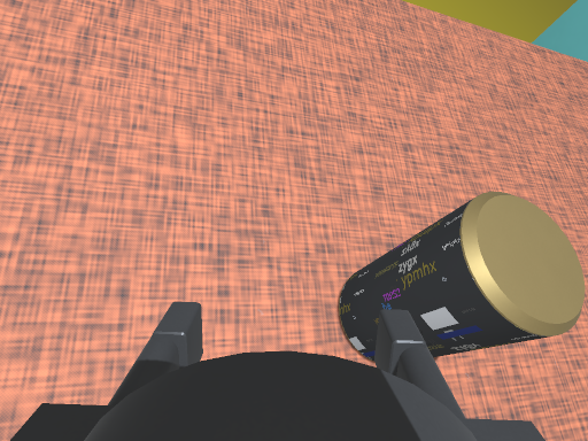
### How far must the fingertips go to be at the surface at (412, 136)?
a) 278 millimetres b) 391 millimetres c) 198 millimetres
a

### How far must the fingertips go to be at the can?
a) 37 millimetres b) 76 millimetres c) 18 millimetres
b

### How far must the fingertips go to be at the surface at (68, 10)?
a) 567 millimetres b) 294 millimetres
b

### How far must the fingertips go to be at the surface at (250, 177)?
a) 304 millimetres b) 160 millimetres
b

